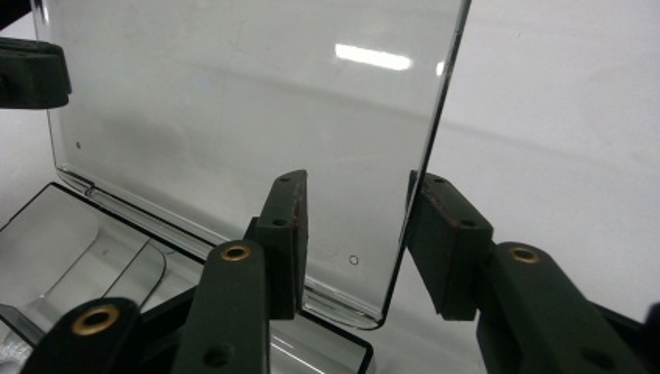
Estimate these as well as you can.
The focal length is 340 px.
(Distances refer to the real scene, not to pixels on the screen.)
Operator: how far is it pixel 425,231 to pixel 659,245
Roughly is fine.
Robot: 0.14 m
Operator: Checking: how far is pixel 21,195 from pixel 498,217? Roughly is fine.
Robot: 0.31 m
Operator: Which is closer: pixel 498,217, pixel 425,231?
Robot: Pixel 425,231
Operator: Farther one, pixel 402,301 or pixel 492,250?
Robot: Pixel 402,301
Operator: distance camera pixel 509,41
Roughly is fine.
Robot: 0.24 m
